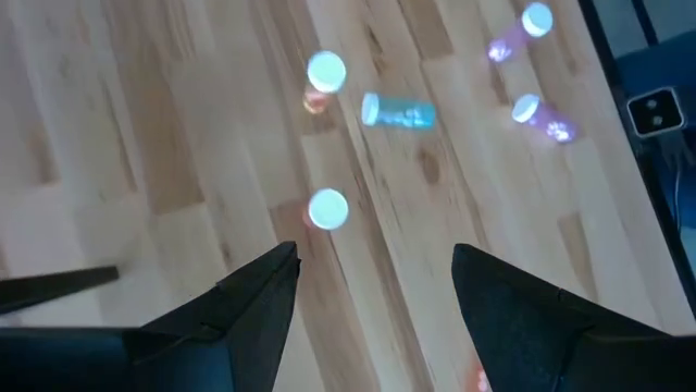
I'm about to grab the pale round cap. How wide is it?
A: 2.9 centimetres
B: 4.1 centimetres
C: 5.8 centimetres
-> A
